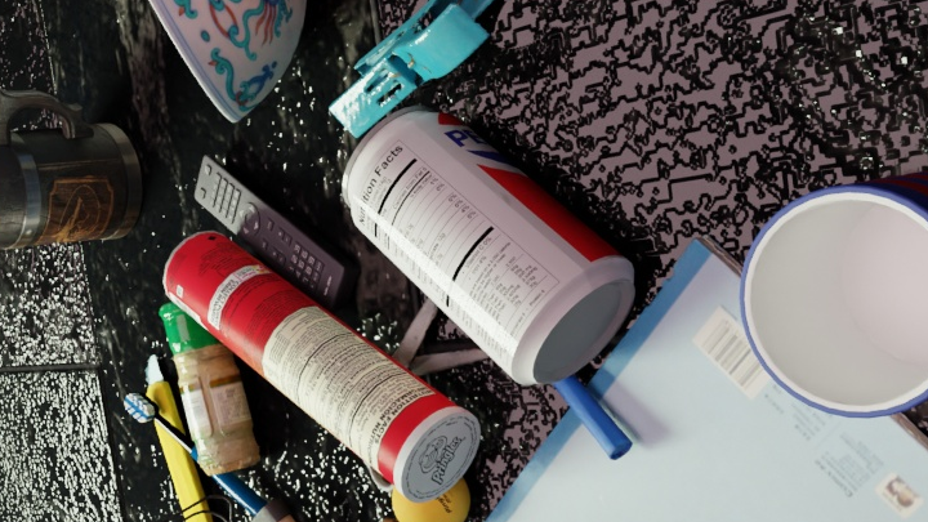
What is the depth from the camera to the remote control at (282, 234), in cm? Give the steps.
Edge pixels: (197, 177), (348, 298)
Physical size parallel to the image plane ≈ 11.3 cm
Apparent size = √((348 - 197)² + (298 - 177)²) = 193 px
Focal length ≈ 1180 px
Distance from the camera = focal length × physical size / apparent size = 1180 × 11.3 / 193 = 69.1 cm
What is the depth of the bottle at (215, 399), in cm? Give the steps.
Edge pixels: (170, 302), (214, 475)
Physical size parallel to the image plane ≈ 11.2 cm
Apparent size = √((214 - 170)² + (475 - 302)²) = 179 px
Distance from the camera = focal length × physical size / apparent size = 1180 × 11.2 / 179 = 73.8 cm
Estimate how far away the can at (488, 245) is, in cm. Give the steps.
Edge pixels: (368, 131), (600, 351)
Physical size parallel to the image plane ≈ 14.5 cm
Apparent size = √((600 - 368)² + (351 - 131)²) = 320 px
Distance from the camera = focal length × physical size / apparent size = 1180 × 14.5 / 320 = 53.5 cm
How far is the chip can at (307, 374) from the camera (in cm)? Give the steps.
Edge pixels: (168, 259), (465, 474)
Physical size parallel to the image plane ≈ 19.7 cm
Apparent size = √((465 - 168)² + (474 - 259)²) = 367 px
Distance from the camera = focal length × physical size / apparent size = 1180 × 19.7 / 367 = 63.3 cm
